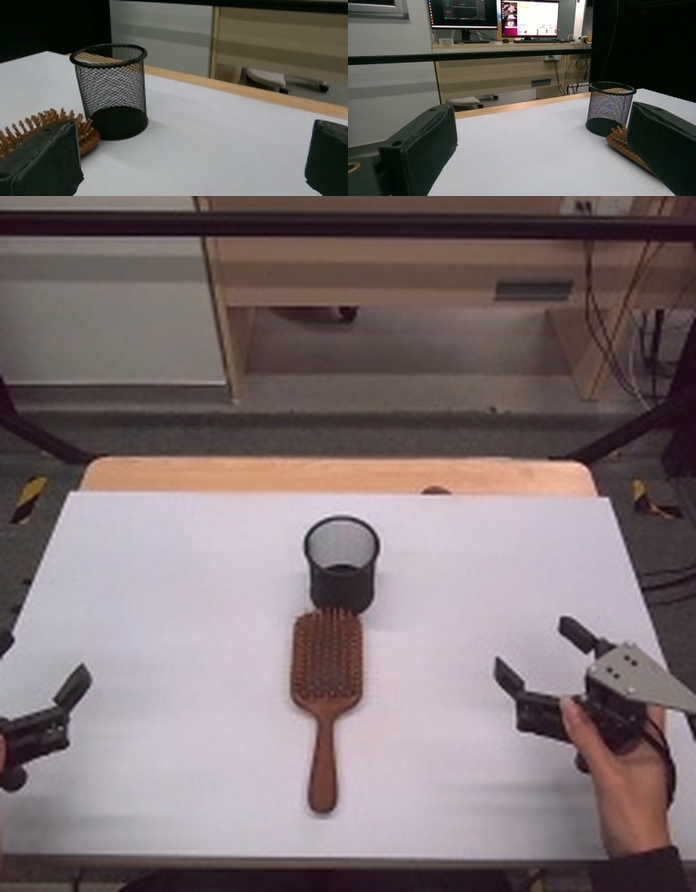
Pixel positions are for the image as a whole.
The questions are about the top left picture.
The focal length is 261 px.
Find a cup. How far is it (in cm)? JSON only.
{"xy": [111, 90], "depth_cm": 29.1}
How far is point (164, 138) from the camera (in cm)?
32.6
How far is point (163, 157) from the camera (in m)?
0.292
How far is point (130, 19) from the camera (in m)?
1.732
